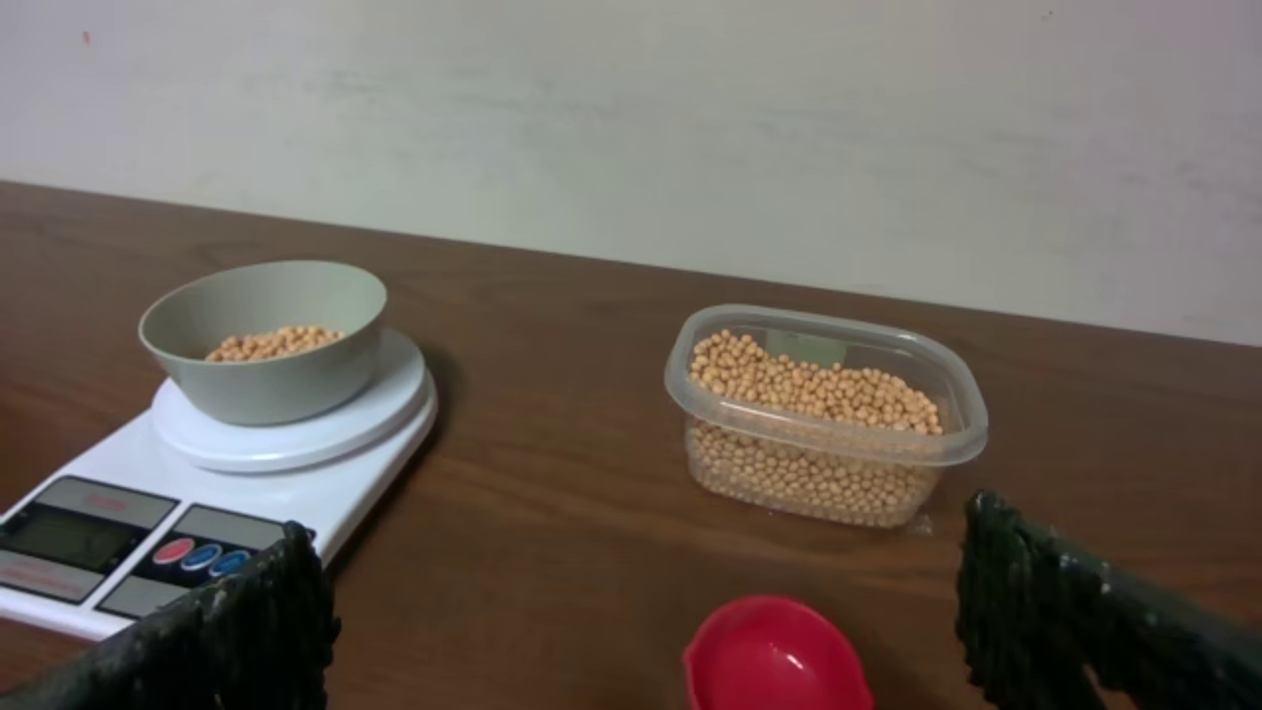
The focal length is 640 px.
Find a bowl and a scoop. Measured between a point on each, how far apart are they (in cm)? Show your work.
Bowl: at (265, 296), depth: about 38.4 cm
Scoop: at (770, 657), depth: about 25.4 cm
Difference in the image plane: about 31.6 cm
Depth difference = 38.4 - 25.4 = 13.0 cm
Total distance = sqrt(difference in the image plane^2 + depth difference^2) = sqrt(31.6^2 + 13.0^2) = 34.2 cm
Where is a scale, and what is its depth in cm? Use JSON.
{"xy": [154, 513], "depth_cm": 29.5}
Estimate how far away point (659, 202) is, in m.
0.598
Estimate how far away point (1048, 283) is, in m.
0.563
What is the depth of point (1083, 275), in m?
0.553
